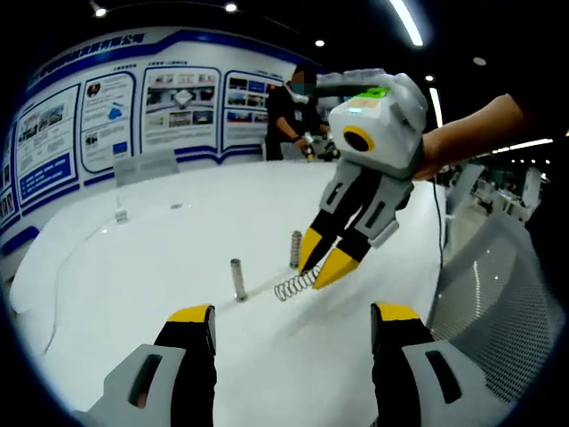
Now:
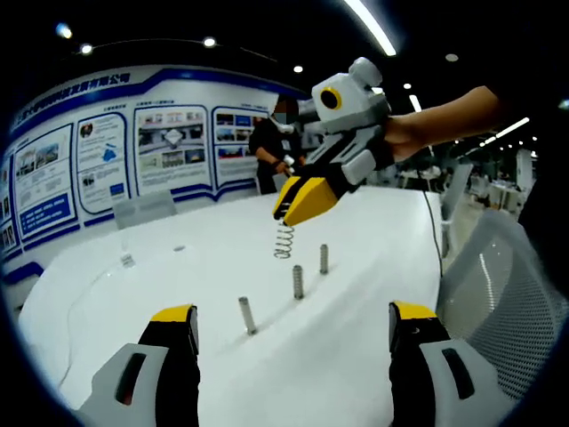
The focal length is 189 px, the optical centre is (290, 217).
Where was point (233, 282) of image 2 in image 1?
[227, 242]
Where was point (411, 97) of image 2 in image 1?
[431, 90]
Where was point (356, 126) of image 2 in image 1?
moved
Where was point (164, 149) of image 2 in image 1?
[173, 108]
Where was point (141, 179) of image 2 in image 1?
[146, 137]
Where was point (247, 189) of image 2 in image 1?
[252, 155]
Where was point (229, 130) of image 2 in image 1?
[241, 95]
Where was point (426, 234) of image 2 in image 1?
[430, 224]
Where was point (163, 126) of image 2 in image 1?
[173, 86]
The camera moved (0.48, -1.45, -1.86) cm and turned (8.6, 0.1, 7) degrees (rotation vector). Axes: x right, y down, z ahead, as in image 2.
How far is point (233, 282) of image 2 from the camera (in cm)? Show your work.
Same point in image 1: (227, 242)
Lens distortion: small
With the camera's turn undone = (227, 242) rotated by (-8.6, -0.1, -7) degrees = (230, 280)
Shift in x = 230 - 233 = -3 px, too small to triangulate
Depth by eye ≈ 33.2 cm
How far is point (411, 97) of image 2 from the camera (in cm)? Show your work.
Same point in image 1: (431, 90)
Lens distortion: too large to triangulate
Depth by eye ≈ 302.8 cm
